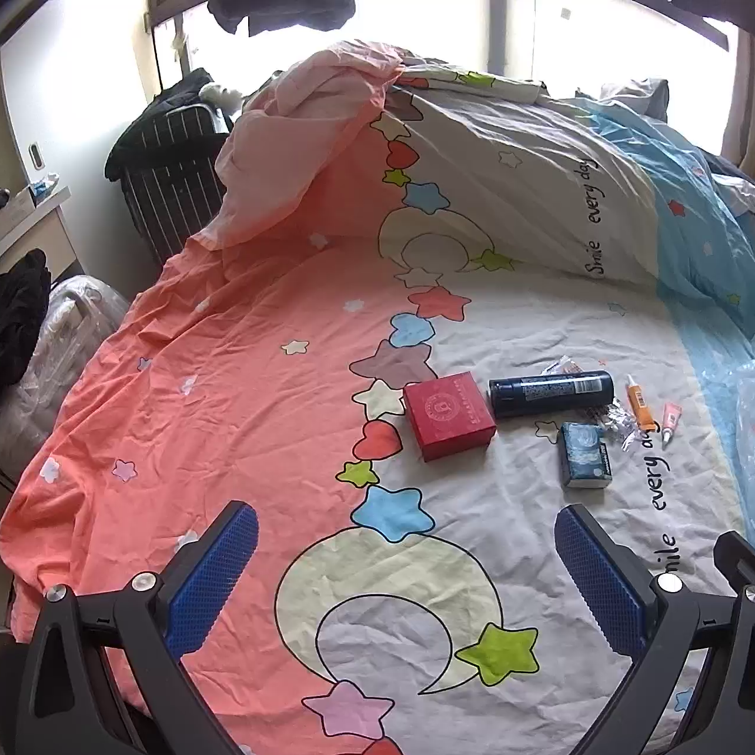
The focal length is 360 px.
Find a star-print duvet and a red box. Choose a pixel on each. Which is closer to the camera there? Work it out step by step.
Star-print duvet: at (414, 221), depth ≈ 51.3 cm
Red box: at (450, 417), depth ≈ 32.5 cm
Comparison: 32.5 < 51.3
Closer: red box
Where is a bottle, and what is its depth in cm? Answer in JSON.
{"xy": [515, 396], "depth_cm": 34.8}
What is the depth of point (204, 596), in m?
0.07
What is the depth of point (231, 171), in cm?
41.7
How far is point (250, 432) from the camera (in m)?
0.35
